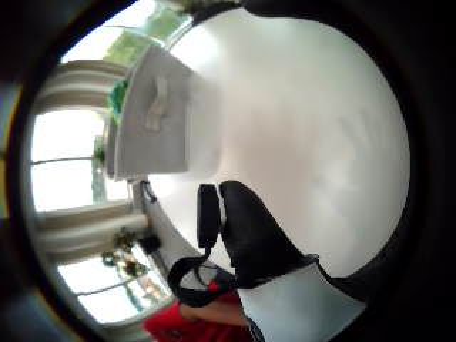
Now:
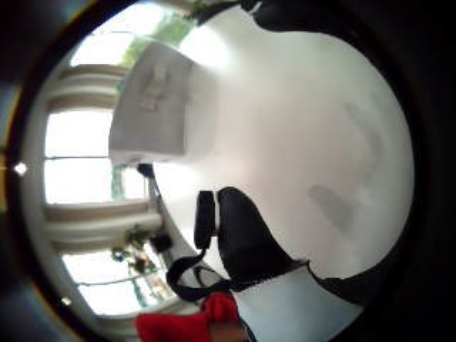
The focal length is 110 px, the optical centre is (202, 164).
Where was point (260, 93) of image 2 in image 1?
[259, 129]
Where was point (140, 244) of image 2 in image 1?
[129, 247]
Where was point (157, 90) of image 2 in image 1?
[160, 109]
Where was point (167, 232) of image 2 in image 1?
[155, 233]
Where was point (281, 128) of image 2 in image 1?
[273, 163]
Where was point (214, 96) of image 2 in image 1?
[216, 121]
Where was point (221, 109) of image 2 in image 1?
[223, 135]
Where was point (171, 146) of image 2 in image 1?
[174, 164]
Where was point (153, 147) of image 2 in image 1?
[158, 167]
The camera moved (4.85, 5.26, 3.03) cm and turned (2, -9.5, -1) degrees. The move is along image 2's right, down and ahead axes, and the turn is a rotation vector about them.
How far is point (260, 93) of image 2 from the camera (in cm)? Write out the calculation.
In image 1: (259, 129)
Lens distortion: too large to triangulate
Estimated depth ≈ 13.8 cm
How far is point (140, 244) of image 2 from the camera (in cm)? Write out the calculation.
In image 1: (129, 247)
Lens distortion: too large to triangulate
Estimated depth ≈ 163.5 cm
